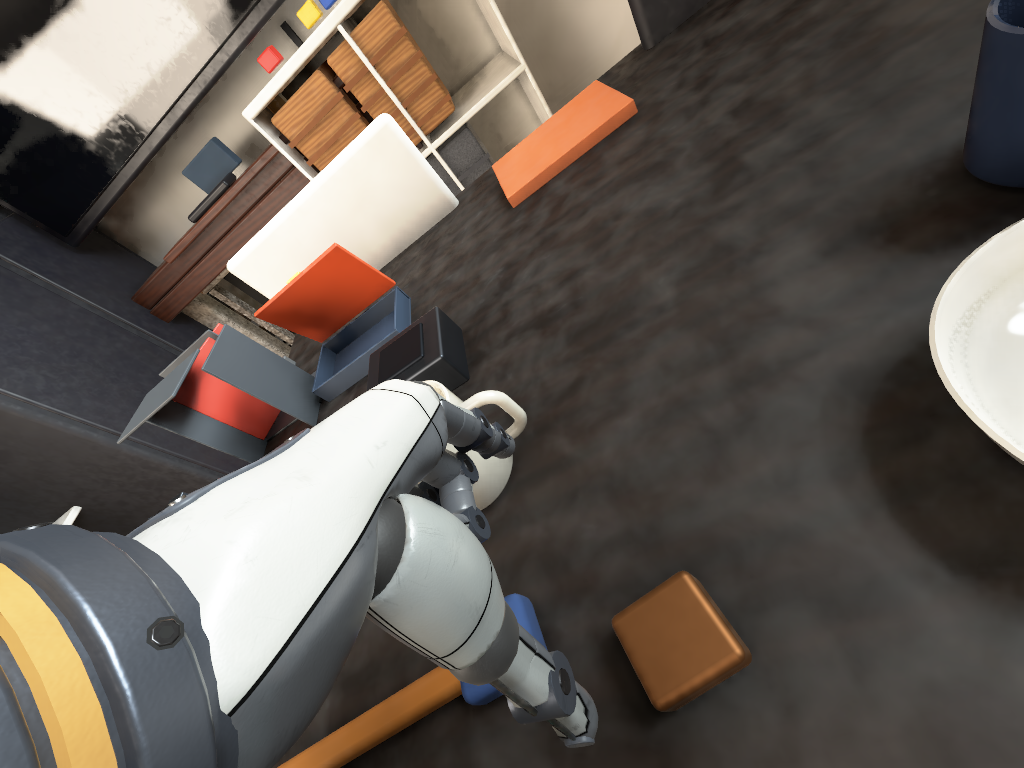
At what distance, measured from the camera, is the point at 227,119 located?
2.130m

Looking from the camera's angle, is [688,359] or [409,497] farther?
[688,359]

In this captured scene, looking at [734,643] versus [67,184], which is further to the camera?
[67,184]

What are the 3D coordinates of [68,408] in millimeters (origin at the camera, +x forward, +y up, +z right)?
(1756, -106, -1917)

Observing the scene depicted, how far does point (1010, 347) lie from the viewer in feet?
0.684

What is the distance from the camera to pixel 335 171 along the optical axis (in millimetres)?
708

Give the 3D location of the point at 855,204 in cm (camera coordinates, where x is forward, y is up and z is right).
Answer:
(31.6, 14.0, 26.7)

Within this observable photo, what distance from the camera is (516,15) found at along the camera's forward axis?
6.748 feet

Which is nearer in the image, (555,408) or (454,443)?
(454,443)

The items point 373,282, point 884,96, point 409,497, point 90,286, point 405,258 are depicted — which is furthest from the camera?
point 90,286

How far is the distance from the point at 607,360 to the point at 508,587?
209 mm

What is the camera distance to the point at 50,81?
164.1cm

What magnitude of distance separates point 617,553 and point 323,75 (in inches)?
83.81

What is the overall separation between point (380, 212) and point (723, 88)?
57.7 cm

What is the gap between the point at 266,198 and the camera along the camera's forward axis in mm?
2001

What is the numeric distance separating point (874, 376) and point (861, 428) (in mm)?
36

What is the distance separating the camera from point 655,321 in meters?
0.366

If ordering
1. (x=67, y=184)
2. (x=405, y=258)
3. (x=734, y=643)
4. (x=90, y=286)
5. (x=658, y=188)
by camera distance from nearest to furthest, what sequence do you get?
(x=734, y=643), (x=658, y=188), (x=405, y=258), (x=67, y=184), (x=90, y=286)

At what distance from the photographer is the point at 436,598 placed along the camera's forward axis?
0.092 m

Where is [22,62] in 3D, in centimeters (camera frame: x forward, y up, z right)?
(159.0, 125.9, -191.6)

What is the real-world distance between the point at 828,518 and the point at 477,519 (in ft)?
0.659

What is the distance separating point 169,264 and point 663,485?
2.766 m

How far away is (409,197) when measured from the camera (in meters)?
0.760
